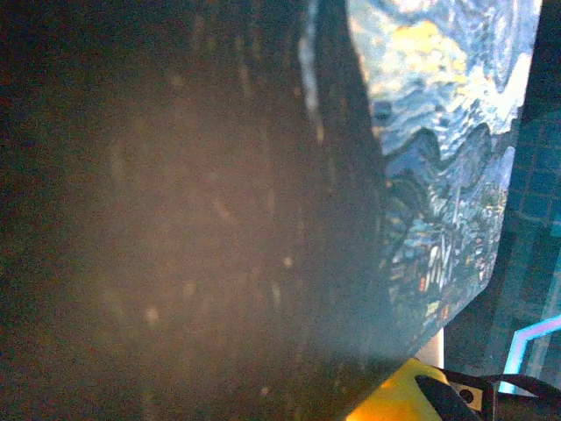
1. For this image, determine the depth of the spot at pixel (557,245). Use centimetres. Roughly is fine.
About 51 cm
2. distance from camera to the spot at pixel (538,72)? Use centimetres. Roughly is fine.
About 53 cm
3. Can you tell me which is farther away, the spot at pixel (395,102) or the spot at pixel (455,349)?
The spot at pixel (455,349)
4. Depth to the spot at pixel (538,152), please. Use centimetres. Roughly is fine.
About 52 cm
5. Is the spot at pixel (554,218) less than 30 cm out from the lens? Reply YES or NO.
NO
6. If I'm looking through this camera, how far away is the spot at pixel (477,316)? Use centimetres. Roughly is fine.
About 56 cm
